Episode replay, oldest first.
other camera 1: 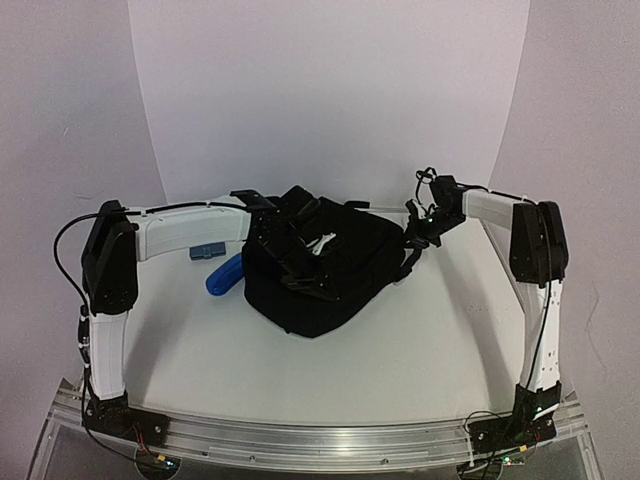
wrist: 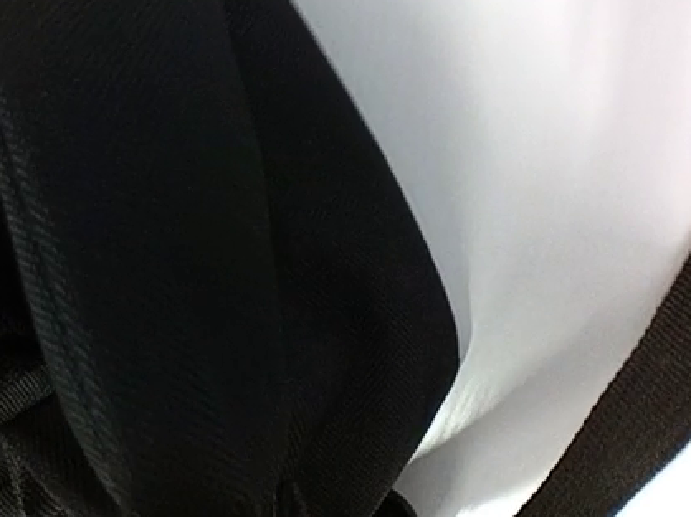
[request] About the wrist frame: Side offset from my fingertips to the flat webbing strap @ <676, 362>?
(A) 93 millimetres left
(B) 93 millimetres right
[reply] (B)
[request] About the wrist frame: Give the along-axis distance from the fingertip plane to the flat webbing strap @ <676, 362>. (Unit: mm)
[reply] 18 millimetres
